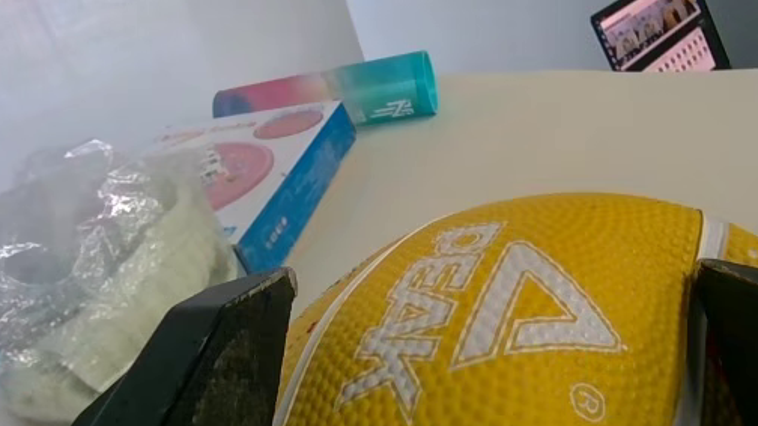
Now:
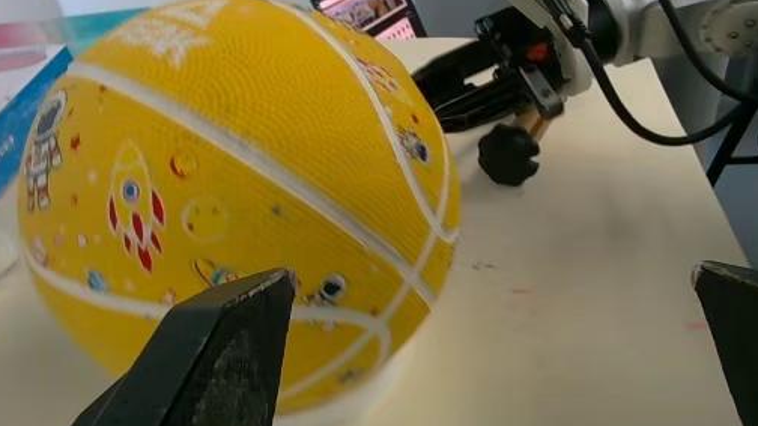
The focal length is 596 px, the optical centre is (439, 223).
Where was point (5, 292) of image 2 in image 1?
out of view
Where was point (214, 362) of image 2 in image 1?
on the gripper
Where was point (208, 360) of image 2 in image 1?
on the gripper
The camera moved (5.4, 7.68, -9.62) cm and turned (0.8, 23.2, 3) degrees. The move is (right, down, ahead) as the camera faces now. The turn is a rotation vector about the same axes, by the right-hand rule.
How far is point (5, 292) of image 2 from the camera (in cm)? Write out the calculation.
Same point in image 1: out of view, so can't triangulate
Depth by eye ≈ 33.5 cm
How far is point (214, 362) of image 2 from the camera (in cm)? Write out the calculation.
Same point in image 1: it moves with the camera, so can't triangulate
Depth by eye ≈ 6.7 cm
